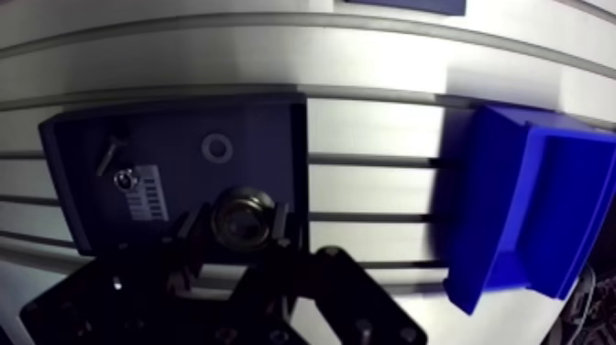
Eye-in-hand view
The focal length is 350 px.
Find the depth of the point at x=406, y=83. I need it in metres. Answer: approx. 0.23 metres
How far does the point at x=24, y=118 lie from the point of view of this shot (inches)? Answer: approx. 9 inches
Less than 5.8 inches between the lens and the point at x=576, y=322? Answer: no
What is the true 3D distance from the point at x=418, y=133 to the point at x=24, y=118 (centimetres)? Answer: approx. 34 centimetres
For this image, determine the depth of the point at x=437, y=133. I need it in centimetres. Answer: approx. 25 centimetres
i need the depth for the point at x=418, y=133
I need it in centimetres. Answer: approx. 25 centimetres
